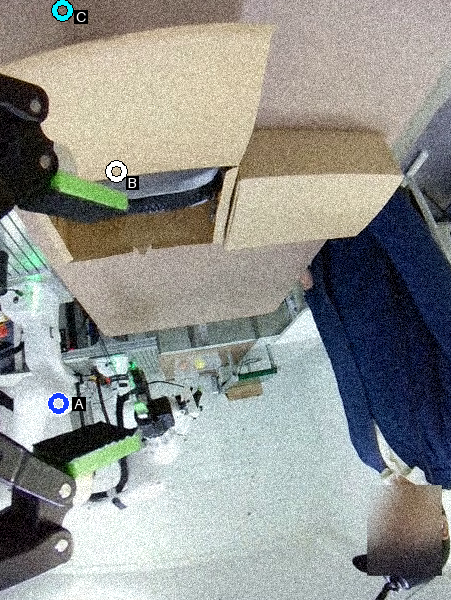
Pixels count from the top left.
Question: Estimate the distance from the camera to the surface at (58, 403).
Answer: The depth of the surface at (58, 403) is 90.0 cm.

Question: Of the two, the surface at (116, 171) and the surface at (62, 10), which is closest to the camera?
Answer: Comparing how far the surface at (116, 171) and the surface at (62, 10) are from the camera, the nearer is the surface at (62, 10).

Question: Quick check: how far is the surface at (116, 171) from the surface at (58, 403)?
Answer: The distance separating the surface at (116, 171) and the surface at (58, 403) is roughly 77.0 cm.

